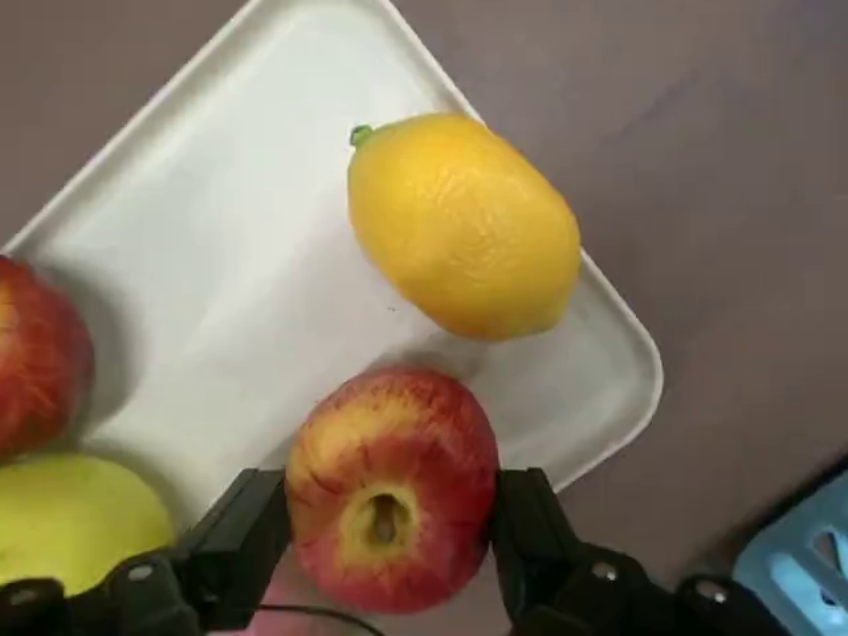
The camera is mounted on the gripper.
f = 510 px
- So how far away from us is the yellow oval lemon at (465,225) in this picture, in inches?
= 5.8
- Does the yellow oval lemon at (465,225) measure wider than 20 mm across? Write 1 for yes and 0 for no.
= 1
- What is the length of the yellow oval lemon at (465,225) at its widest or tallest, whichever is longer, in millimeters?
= 94
